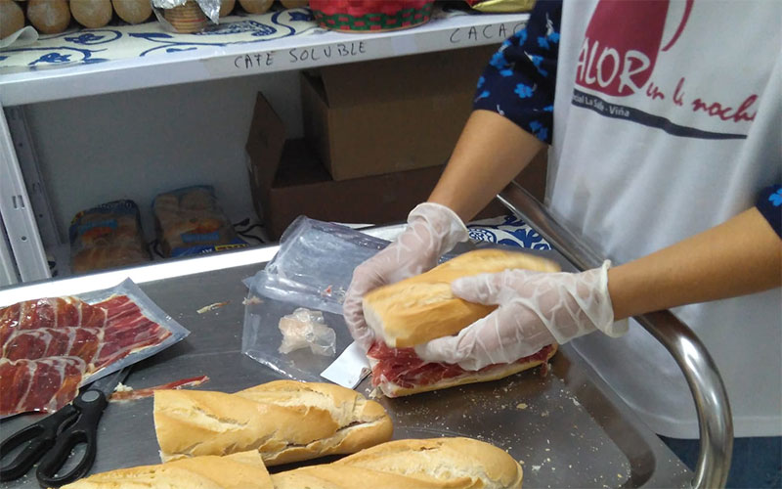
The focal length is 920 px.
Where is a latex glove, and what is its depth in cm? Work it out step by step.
Location: (525, 316)
Endpoints: (415, 349), (607, 292)
Apparent span = sqrt((607 - 415)^2 + (349 - 292)^2) = 200 px
Actual span: about 17.4 cm
Depth = focal length * actual span / apparent span = 920 * 17.4 / 200 = 80.0 cm
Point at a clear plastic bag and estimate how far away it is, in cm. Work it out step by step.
Location: (308, 288)
Endpoints: (267, 366), (339, 225)
Apparent span = sqrt((339 - 267)^2 + (366 - 225)^2) = 158 px
Actual span: about 17.2 cm
Depth = focal length * actual span / apparent span = 920 * 17.2 / 158 = 100.2 cm
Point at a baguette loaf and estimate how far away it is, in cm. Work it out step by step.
Location: (269, 422)
Endpoints: (155, 422), (390, 420)
Apparent span = sqrt((390 - 155)^2 + (422 - 420)^2) = 235 px
Actual span: about 20.0 cm
Depth = focal length * actual span / apparent span = 920 * 20.0 / 235 = 78.3 cm
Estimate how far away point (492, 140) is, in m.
0.927
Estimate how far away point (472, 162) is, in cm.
93.0
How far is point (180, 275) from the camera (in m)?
1.020
